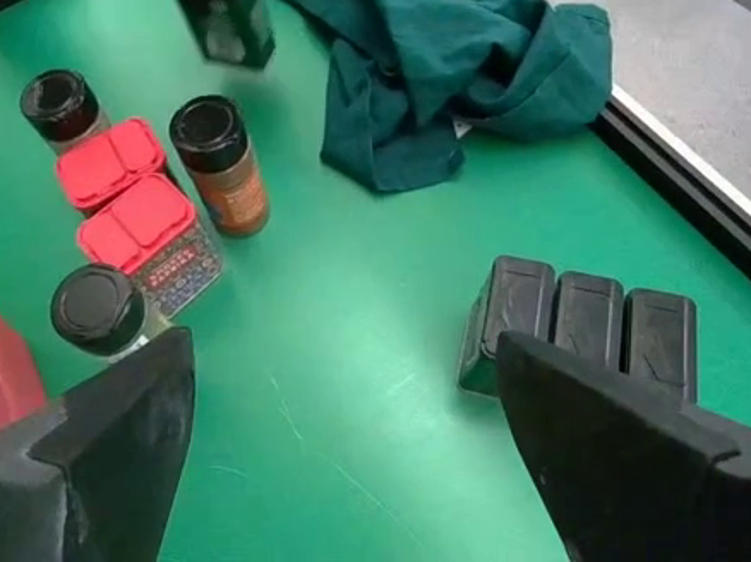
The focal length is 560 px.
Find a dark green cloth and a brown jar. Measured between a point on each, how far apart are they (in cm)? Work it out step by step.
Dark green cloth: at (455, 47), depth ≈ 38.3 cm
Brown jar: at (211, 143), depth ≈ 32.0 cm
Gap in the image plane ≈ 17.7 cm
Depth gap = 38.3 - 32.0 = 6.3 cm
Straight-line distance = sqrt(gap in the image plane^2 + depth gap^2) = sqrt(17.7^2 + 6.3^2) = 18.8 cm
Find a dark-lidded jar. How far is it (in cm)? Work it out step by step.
Pixel: (59, 105)
Edges: (41, 74), (79, 140)
Size in pixels = sqrt((79 - 41)^2 + (140 - 74)^2) = 76 px
Actual size ≈ 4.9 cm
Depth = focal length * actual size / size in pixels = 560 * 4.9 / 76 = 36.1 cm
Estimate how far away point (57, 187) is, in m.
0.453
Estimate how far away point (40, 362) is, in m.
0.388
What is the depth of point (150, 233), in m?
0.325
